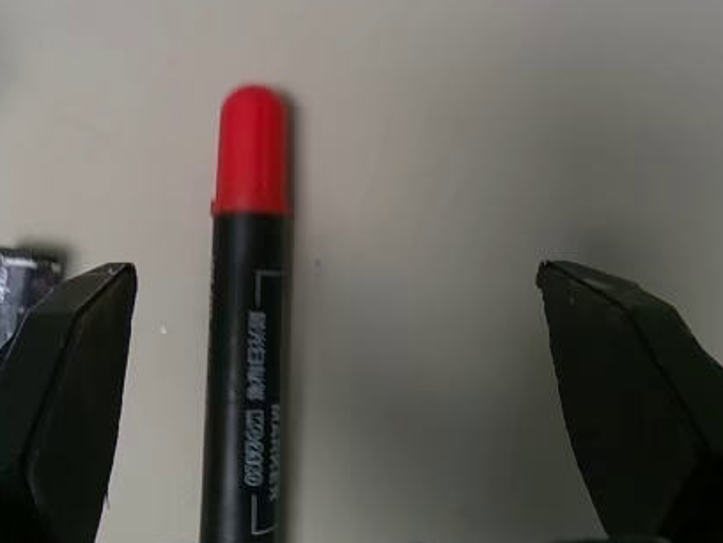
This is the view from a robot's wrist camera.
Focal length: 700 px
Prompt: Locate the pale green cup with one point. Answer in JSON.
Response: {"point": null}

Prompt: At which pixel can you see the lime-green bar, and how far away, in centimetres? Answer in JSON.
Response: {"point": null, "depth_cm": null}

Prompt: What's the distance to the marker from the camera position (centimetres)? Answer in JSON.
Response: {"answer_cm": 16.0}

